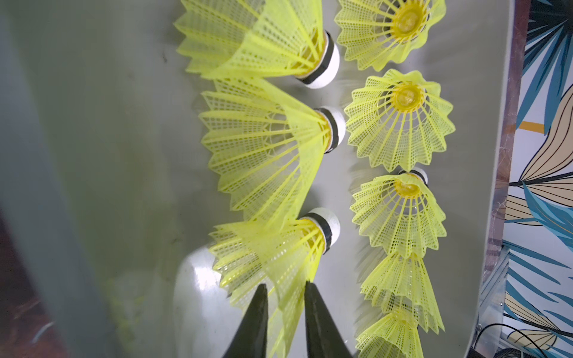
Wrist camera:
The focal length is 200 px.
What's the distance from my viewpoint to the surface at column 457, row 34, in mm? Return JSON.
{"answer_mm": 162}
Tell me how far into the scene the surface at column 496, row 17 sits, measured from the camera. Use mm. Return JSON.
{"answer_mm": 144}
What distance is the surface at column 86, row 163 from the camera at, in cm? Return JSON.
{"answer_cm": 8.4}
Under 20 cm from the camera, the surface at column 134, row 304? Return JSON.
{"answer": true}
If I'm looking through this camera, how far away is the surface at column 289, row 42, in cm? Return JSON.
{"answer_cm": 7.7}
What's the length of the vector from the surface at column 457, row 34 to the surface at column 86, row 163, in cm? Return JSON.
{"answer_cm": 25.7}
